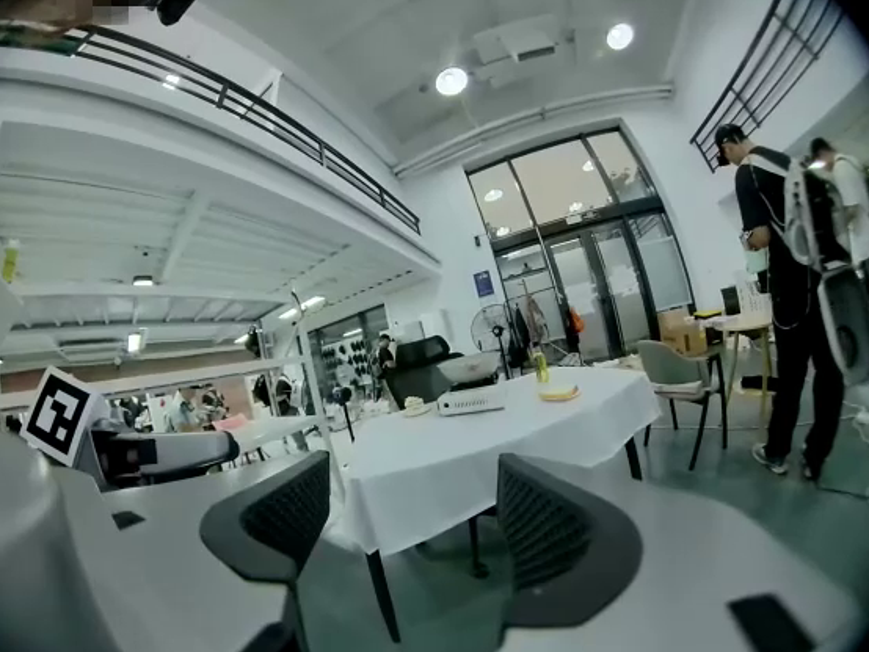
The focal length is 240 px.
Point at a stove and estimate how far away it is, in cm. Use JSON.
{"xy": [471, 400], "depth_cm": 89.7}
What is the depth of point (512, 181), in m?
4.116
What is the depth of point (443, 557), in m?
0.897
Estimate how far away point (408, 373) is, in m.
1.450
